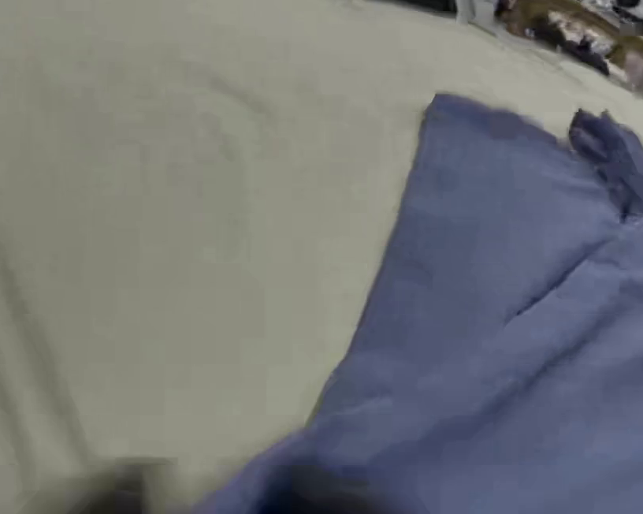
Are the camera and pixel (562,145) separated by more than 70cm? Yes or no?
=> no
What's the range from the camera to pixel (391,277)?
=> 21.5cm
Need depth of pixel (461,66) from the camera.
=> 56.1cm
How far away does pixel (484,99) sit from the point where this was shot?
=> 48.1cm
